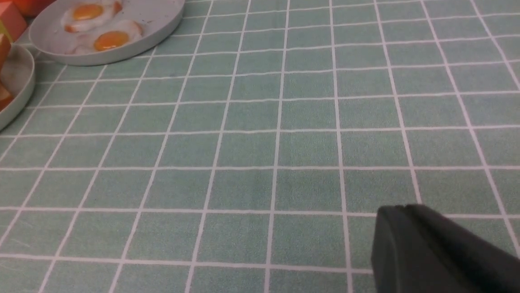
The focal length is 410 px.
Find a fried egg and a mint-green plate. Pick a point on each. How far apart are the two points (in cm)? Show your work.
Fried egg: at (89, 15), depth ~ 51.8 cm
Mint-green plate: at (17, 73), depth ~ 44.1 cm
Offset in the image plane ~ 9.9 cm
Depth offset = 51.8 - 44.1 = 7.7 cm
Total distance = sqrt(offset in the image plane**2 + depth offset**2) = sqrt(9.9**2 + 7.7**2) = 12.5 cm
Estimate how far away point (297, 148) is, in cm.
31.8
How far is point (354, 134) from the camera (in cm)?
32.0
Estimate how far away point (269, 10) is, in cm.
48.3
